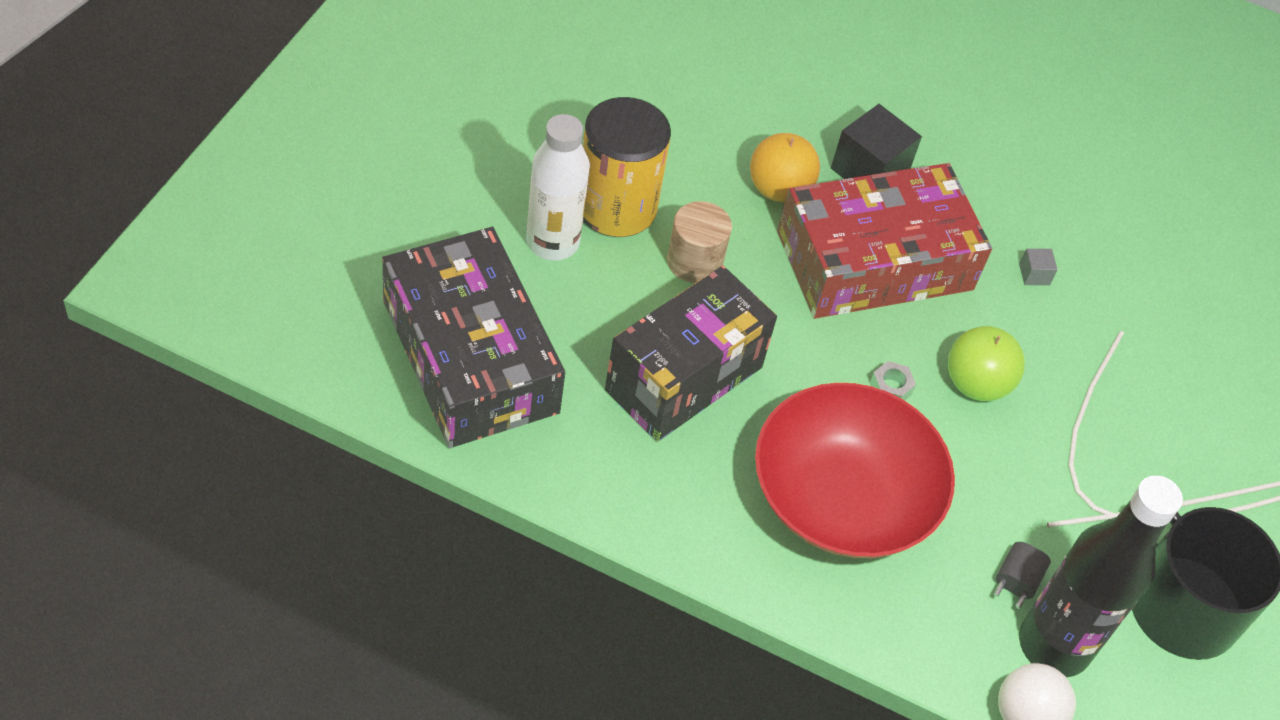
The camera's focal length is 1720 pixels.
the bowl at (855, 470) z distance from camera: 1.4 meters.
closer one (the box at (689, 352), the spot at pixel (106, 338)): The box at (689, 352).
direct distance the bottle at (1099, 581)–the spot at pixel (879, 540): 0.2 meters.
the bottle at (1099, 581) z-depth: 1.2 meters.
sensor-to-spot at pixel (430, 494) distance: 2.1 meters.
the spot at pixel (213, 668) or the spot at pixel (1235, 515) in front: The spot at pixel (1235, 515).
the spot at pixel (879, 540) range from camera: 1.4 meters.
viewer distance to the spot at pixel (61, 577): 2.0 meters.
